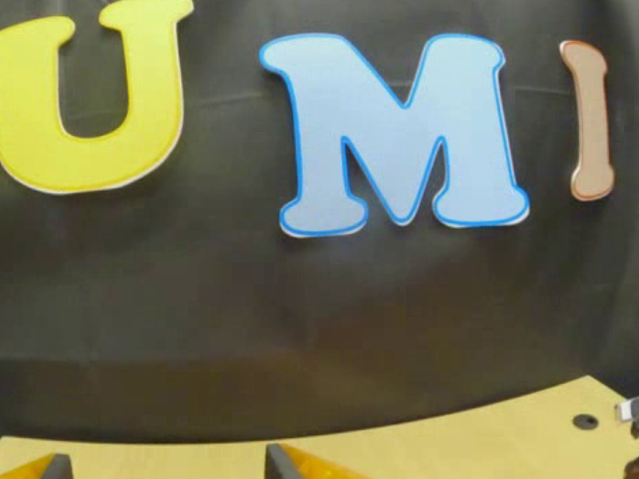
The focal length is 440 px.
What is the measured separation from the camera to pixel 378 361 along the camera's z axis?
0.675 metres

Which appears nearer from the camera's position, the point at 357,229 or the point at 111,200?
the point at 111,200

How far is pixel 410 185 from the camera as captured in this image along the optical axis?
66.2cm

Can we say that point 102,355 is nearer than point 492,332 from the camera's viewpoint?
Yes

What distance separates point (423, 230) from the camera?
67.0cm

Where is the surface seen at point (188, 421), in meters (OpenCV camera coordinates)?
(-0.192, 0.334, 0.621)

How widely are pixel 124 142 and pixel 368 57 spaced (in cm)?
41.9

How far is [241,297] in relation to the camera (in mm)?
618

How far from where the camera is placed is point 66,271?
0.564m

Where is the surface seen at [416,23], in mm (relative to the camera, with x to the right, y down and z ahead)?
(207, -423, 683)

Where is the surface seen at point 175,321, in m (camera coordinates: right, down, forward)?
(-0.206, 0.137, 0.596)

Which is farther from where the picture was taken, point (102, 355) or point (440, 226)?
point (440, 226)

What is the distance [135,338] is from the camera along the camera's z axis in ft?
1.916

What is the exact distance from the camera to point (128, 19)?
58.5 centimetres

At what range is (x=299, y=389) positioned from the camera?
654 millimetres

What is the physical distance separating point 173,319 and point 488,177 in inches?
22.13

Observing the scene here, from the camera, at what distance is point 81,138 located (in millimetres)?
577

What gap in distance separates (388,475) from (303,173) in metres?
0.525

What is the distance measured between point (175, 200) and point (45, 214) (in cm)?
20.5

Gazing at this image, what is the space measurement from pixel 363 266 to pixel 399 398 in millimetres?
272

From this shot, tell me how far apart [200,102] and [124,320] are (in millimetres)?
390
